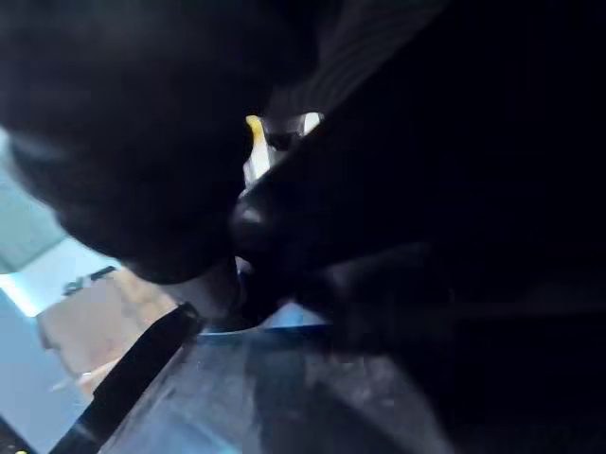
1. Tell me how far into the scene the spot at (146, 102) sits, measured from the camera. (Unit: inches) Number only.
2.9
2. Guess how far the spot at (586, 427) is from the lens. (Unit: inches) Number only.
3.5
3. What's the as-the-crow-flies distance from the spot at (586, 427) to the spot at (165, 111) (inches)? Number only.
6.0
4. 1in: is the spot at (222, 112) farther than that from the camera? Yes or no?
Yes.
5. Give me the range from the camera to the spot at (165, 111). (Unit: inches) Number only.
2.9
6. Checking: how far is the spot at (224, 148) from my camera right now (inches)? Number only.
2.9
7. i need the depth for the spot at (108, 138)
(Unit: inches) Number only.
2.5
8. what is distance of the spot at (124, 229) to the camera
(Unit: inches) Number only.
3.2
